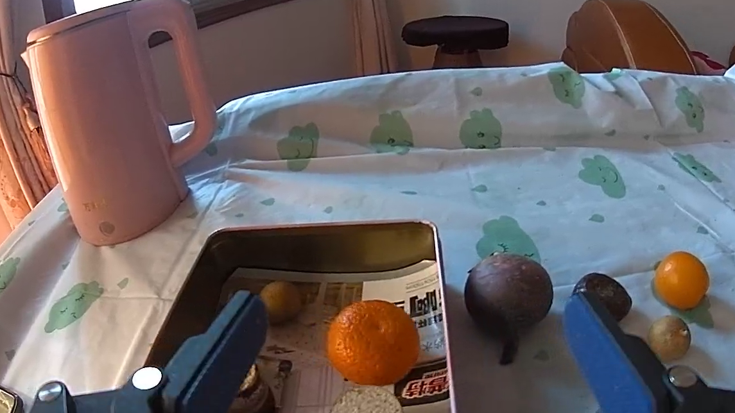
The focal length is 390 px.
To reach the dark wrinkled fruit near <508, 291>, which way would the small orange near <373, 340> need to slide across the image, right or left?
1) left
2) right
2
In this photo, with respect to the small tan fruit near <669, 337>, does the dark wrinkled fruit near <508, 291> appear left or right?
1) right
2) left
2
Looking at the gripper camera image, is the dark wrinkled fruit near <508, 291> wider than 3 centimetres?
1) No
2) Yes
2
